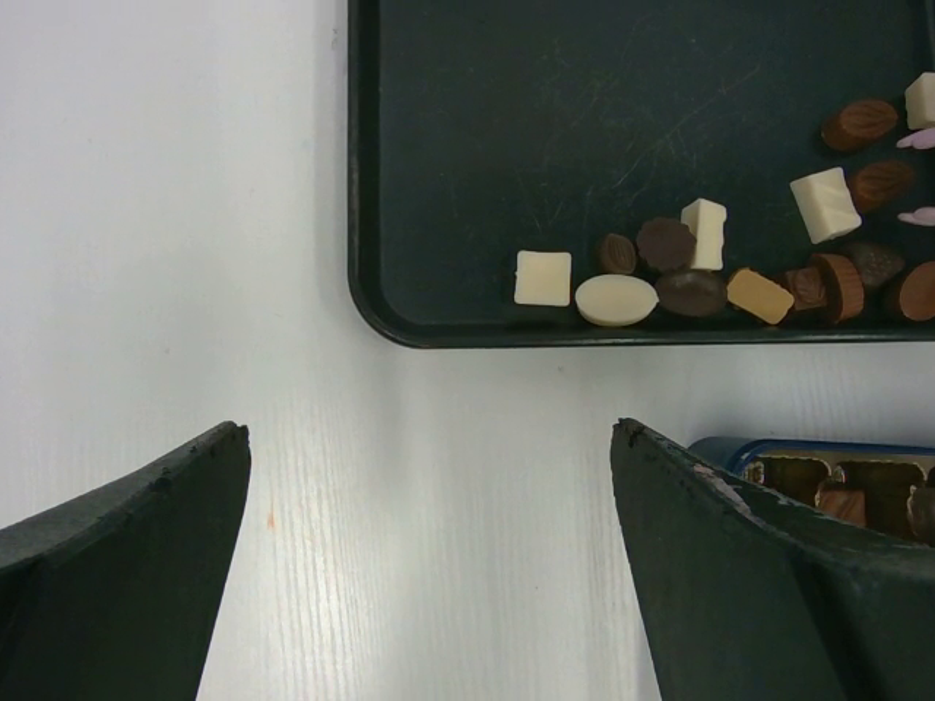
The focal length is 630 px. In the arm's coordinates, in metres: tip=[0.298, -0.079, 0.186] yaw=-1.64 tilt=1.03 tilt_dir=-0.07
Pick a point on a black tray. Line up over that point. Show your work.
Black tray: at (552, 116)
Where the gripper would land: (431, 439)
Offset right in the image ~ 0.068 m
Offset up in the image ~ 0.175 m
Image right, in the arm's axes = (cos(yaw), sin(yaw)) = (cos(-1.64), sin(-1.64)) = (-0.069, -0.998)
Image up, in the arm's axes = (-sin(yaw), cos(yaw)) = (0.998, -0.069)
Move = offset right * image right + offset up * image up = 0.068 * (-0.069, -0.998) + 0.175 * (0.998, -0.069) = (0.170, -0.080) m
New position = tip + move = (0.298, -0.079) + (0.170, -0.080) = (0.468, -0.159) m
Distance to move = sqrt(0.170**2 + (-0.080)**2) = 0.188 m
Lined up already (within 0.02 m)? 0.188 >= 0.02, so no
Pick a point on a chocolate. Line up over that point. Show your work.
Chocolate: at (691, 291)
Where the gripper would land: (431, 439)
Offset right in the image ~ 0.131 m
Offset up in the image ~ 0.073 m
Image right, in the arm's axes = (cos(yaw), sin(yaw)) = (cos(-1.64), sin(-1.64)) = (-0.069, -0.998)
Image up, in the arm's axes = (-sin(yaw), cos(yaw)) = (0.998, -0.069)
Move = offset right * image right + offset up * image up = 0.131 * (-0.069, -0.998) + 0.073 * (0.998, -0.069) = (0.064, -0.136) m
New position = tip + move = (0.298, -0.079) + (0.064, -0.136) = (0.362, -0.215) m
Distance to move = sqrt(0.064**2 + (-0.136)**2) = 0.150 m
Lined up already (within 0.02 m)? 0.150 >= 0.02, so no
